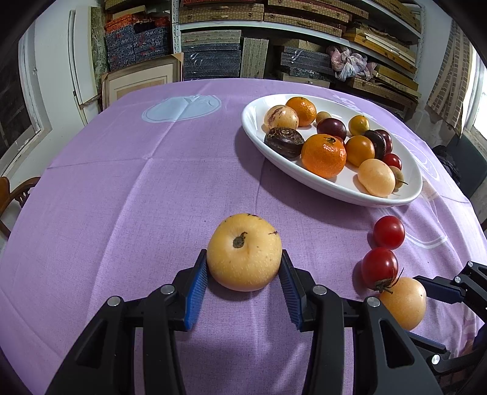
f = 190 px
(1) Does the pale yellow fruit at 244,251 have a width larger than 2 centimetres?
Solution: Yes
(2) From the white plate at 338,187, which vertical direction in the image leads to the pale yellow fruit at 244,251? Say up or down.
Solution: down
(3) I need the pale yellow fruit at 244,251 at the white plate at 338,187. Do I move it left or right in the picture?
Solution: right
